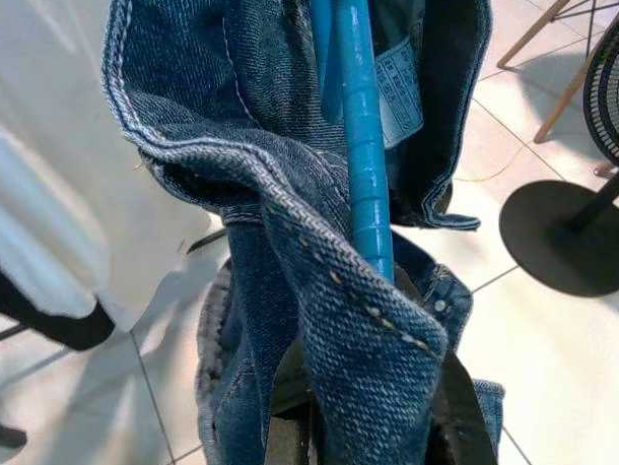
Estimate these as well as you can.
point (167, 337) camera range (cm) = 84.2
point (603, 323) depth estimate (cm) = 83.9
point (33, 421) distance from lens (cm) = 76.3
